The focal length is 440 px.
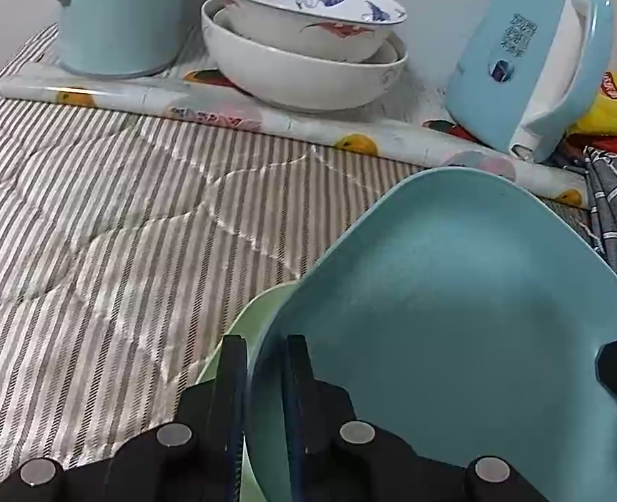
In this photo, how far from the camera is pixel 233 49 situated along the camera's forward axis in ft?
1.031

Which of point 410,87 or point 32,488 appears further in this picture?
point 410,87

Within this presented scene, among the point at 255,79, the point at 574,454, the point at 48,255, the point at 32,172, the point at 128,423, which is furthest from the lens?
the point at 255,79

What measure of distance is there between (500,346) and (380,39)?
0.950 feet

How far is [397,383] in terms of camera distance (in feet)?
0.456

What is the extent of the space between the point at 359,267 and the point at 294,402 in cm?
5.9

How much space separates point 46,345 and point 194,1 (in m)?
0.410

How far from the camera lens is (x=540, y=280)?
0.158 meters

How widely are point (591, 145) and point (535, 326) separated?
0.450 m

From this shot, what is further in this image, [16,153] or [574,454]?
[16,153]

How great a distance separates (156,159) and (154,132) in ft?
0.107

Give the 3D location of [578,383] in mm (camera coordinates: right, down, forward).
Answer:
(110, 53, 147)

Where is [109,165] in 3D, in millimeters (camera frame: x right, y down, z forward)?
(-150, -65, 303)

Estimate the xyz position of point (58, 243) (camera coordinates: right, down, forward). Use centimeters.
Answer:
(-16.3, -0.4, 25.4)

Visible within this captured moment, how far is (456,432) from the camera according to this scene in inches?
5.38

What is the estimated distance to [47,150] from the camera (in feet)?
0.969

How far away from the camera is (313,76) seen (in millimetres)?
319

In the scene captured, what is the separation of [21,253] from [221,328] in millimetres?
141

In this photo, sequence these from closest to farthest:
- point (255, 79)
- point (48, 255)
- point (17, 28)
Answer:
point (48, 255) < point (255, 79) < point (17, 28)

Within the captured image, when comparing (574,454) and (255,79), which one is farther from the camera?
(255,79)

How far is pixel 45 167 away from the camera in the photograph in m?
0.286

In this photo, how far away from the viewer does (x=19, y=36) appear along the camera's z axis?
0.437 metres

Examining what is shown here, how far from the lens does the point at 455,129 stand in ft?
1.481
